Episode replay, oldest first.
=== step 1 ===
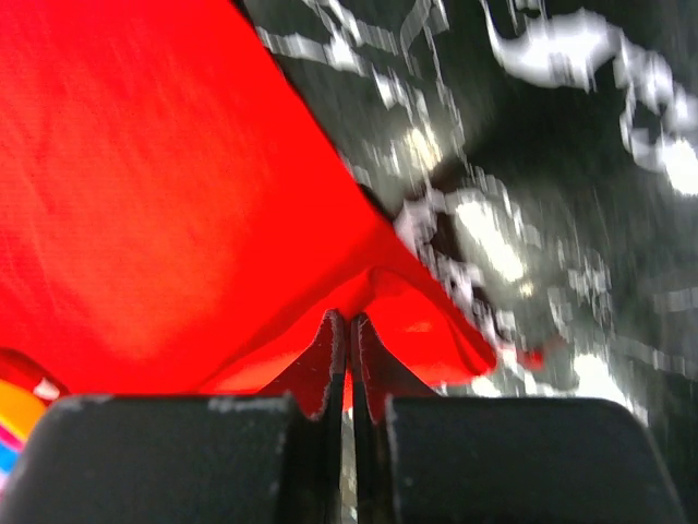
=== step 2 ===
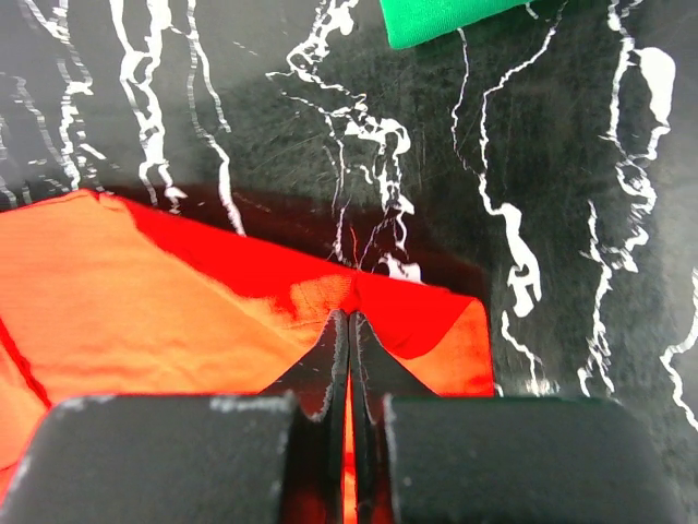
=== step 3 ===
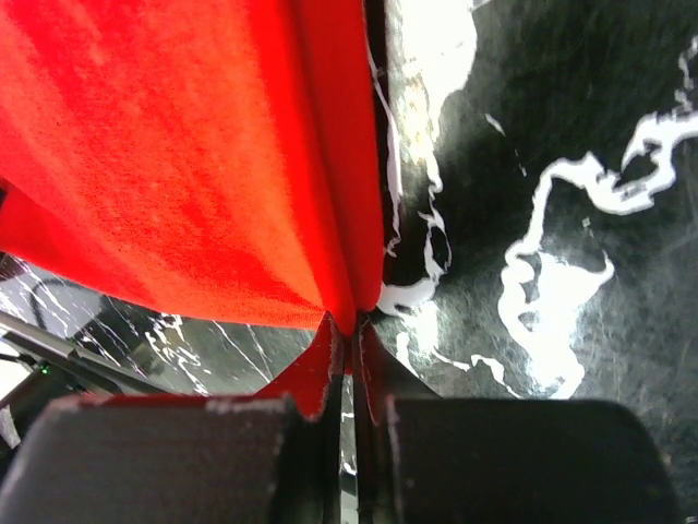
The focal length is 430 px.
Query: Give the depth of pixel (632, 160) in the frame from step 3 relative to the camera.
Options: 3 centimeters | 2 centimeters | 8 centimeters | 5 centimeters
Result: 8 centimeters
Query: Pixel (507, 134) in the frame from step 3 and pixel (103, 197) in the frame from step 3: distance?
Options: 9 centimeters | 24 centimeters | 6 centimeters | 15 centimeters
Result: 15 centimeters
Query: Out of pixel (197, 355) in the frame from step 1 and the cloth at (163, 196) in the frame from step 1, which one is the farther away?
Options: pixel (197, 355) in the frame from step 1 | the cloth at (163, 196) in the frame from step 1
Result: pixel (197, 355) in the frame from step 1
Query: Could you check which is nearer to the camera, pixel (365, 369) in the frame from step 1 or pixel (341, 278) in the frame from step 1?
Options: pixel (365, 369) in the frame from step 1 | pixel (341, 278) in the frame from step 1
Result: pixel (365, 369) in the frame from step 1
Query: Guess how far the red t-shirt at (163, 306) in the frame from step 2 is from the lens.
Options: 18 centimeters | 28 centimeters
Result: 28 centimeters
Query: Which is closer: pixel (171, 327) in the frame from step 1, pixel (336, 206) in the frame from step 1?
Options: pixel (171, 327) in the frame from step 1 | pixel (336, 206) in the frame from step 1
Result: pixel (336, 206) in the frame from step 1
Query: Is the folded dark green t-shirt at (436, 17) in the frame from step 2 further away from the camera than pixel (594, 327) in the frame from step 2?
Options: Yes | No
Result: No
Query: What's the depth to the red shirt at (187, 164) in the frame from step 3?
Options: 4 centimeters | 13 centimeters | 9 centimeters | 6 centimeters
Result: 13 centimeters
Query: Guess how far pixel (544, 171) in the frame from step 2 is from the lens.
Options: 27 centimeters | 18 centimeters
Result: 18 centimeters
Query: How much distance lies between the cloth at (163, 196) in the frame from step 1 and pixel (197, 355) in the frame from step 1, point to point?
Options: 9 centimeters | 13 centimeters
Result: 13 centimeters
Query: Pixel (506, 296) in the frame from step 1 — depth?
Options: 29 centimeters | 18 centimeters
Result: 18 centimeters
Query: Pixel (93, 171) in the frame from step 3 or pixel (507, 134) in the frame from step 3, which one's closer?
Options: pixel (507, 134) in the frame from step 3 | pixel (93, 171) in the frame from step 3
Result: pixel (507, 134) in the frame from step 3
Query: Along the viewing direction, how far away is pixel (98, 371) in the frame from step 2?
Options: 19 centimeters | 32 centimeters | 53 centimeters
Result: 32 centimeters
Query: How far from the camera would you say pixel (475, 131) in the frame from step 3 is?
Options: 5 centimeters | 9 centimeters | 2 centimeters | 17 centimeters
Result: 9 centimeters
